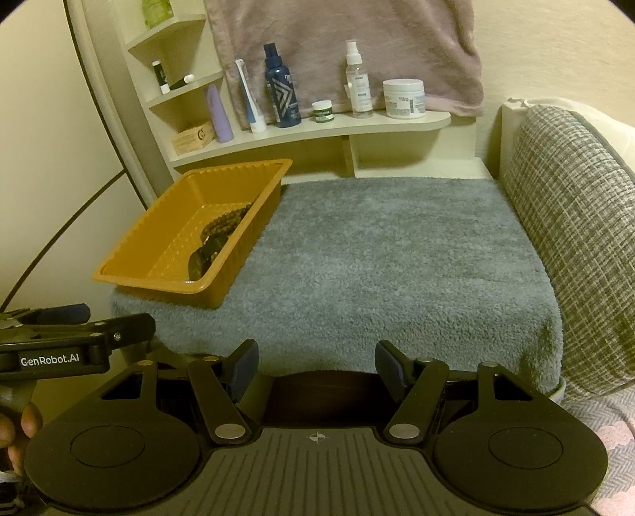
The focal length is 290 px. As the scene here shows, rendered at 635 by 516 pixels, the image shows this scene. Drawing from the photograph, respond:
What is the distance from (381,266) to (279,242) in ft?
0.466

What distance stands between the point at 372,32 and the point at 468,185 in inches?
11.41

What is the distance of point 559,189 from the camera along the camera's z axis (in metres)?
0.246

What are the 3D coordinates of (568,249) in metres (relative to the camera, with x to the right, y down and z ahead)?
(0.268, -0.026, 0.231)

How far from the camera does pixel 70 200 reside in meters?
0.430

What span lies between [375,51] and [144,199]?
609 mm

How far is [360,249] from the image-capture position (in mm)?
349

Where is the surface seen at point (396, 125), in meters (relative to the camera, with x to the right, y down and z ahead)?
(0.116, -0.219, 0.387)

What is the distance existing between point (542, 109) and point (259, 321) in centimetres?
46.7

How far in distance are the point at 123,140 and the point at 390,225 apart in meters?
0.607

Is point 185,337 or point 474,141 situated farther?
point 474,141

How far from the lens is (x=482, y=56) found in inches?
13.94

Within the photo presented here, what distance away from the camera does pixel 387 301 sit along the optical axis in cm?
28.6

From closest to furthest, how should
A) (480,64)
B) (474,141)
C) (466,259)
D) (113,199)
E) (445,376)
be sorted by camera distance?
(445,376)
(466,259)
(480,64)
(474,141)
(113,199)

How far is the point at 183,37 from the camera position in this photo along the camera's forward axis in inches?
15.07

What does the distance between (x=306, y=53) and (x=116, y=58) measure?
1.485 feet

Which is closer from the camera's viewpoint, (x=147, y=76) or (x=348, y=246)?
(x=348, y=246)

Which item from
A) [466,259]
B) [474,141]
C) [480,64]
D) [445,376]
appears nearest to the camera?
[445,376]

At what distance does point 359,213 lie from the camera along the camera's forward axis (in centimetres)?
40.2

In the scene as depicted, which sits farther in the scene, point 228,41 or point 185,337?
point 228,41

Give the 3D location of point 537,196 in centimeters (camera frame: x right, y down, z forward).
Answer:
(27.3, -9.7, 28.3)

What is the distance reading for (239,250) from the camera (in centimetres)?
35.7

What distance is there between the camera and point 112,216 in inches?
21.43
